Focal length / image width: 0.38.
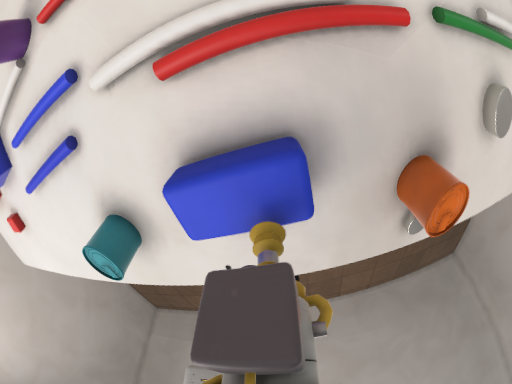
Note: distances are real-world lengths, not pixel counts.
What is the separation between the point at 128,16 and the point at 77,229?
1.038 ft

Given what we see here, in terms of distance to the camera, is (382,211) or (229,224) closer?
(229,224)

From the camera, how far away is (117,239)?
0.600 feet

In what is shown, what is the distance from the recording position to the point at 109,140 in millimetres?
153

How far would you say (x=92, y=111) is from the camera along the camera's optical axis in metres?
0.135

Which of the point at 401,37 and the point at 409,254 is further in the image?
the point at 409,254

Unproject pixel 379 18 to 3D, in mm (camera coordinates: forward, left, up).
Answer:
(81, -88, 124)

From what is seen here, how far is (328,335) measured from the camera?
159.9 centimetres

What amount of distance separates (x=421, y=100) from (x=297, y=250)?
0.699ft

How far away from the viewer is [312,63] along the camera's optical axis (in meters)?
0.120

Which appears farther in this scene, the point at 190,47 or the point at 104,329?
the point at 104,329

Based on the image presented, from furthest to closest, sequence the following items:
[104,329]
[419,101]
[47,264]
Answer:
1. [104,329]
2. [47,264]
3. [419,101]

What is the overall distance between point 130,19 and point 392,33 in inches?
8.49

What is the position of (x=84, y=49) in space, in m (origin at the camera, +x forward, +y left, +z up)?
(0.099, 0.163, 0.135)

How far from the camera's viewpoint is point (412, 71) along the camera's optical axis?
111 mm

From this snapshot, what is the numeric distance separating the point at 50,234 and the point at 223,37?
0.492m

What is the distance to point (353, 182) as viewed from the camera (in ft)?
0.569

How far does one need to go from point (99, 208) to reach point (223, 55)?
23.4 cm

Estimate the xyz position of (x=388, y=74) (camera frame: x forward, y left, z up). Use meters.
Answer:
(0.117, -0.110, 0.097)

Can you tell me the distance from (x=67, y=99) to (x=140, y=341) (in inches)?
117.13

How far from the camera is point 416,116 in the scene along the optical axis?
0.434 ft

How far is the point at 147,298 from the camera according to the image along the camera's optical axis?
7.171 feet

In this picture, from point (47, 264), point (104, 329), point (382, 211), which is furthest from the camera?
point (104, 329)
